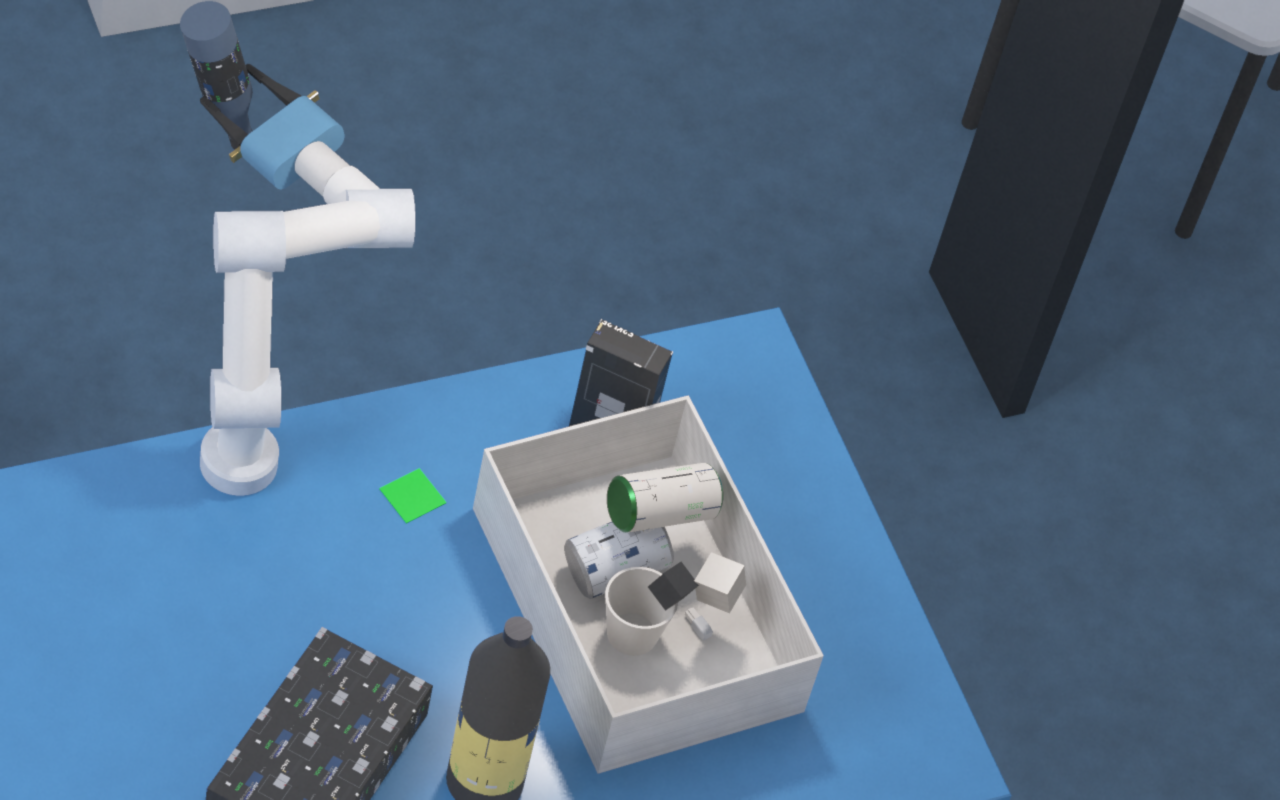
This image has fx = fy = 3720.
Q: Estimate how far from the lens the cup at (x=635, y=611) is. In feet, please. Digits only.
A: 14.2
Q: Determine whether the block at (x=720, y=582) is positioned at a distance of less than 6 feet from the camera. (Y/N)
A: N.
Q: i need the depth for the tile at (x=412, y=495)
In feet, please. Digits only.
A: 14.4
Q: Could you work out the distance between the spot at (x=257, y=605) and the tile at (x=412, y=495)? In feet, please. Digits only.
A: 0.8
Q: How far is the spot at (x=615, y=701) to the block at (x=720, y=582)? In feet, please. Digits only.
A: 0.6
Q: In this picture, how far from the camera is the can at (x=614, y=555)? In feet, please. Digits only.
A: 14.0
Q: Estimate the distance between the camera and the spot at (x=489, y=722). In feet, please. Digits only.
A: 13.1
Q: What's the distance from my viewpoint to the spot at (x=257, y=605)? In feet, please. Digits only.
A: 14.0
